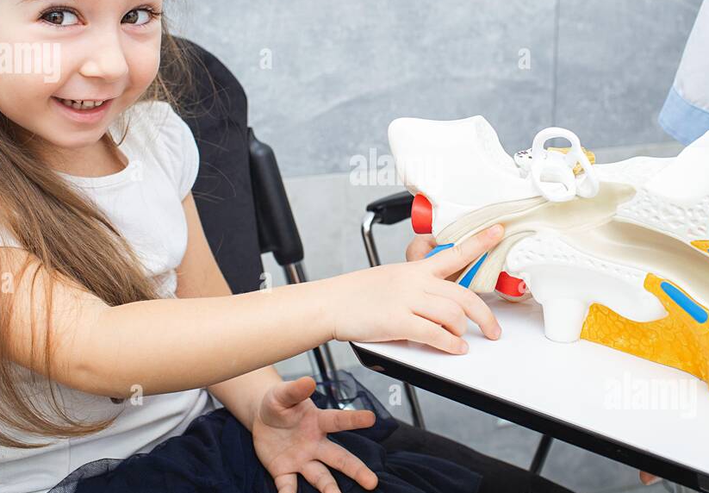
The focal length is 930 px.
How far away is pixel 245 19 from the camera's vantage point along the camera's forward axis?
1.46 metres

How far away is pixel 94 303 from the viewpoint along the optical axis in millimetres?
756

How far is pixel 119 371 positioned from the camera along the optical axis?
2.43ft

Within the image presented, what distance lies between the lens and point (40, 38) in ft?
2.39

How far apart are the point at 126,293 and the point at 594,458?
4.32ft

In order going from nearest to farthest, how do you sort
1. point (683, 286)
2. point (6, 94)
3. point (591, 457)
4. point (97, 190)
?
point (683, 286) → point (6, 94) → point (97, 190) → point (591, 457)

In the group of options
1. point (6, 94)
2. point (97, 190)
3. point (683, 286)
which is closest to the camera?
point (683, 286)

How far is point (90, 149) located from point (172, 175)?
107mm

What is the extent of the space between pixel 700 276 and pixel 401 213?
61 centimetres

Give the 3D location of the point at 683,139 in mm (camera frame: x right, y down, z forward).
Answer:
(405, -132, 1124)

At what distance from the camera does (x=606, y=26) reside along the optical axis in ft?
5.48

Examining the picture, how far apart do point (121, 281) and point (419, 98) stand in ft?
2.90

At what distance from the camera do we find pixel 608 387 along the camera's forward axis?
0.64m

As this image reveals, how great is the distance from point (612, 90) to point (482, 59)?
278 millimetres

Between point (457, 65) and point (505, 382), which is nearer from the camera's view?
point (505, 382)

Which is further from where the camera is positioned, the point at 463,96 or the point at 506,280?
the point at 463,96

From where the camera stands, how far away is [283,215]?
1.18 meters

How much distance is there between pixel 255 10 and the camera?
1.46 m

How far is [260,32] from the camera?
4.85ft

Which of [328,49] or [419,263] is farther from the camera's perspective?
[328,49]

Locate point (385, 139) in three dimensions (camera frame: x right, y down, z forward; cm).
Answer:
(5, -19, 161)

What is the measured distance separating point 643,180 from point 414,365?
0.70 ft

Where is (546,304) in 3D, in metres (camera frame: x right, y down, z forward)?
(0.15, 0.04, 0.70)
